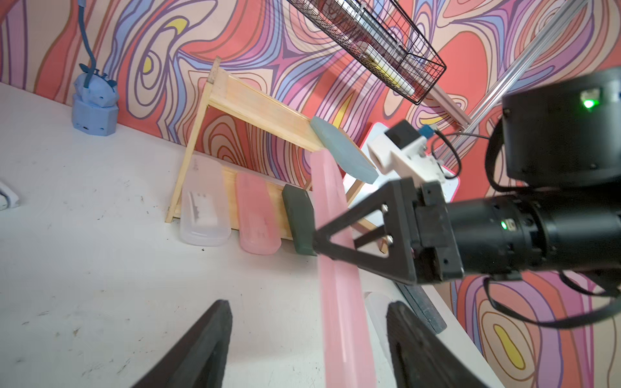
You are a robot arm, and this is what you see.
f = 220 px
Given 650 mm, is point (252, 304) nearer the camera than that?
Yes.

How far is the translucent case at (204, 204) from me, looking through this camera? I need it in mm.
377 mm, roughly.

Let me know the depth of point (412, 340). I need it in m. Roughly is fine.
Its depth is about 0.07 m.

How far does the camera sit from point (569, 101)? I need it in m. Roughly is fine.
It's about 0.13 m away.

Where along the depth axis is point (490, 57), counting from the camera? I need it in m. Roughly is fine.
Approximately 0.68 m.

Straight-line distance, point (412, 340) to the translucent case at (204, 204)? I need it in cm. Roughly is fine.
38 cm

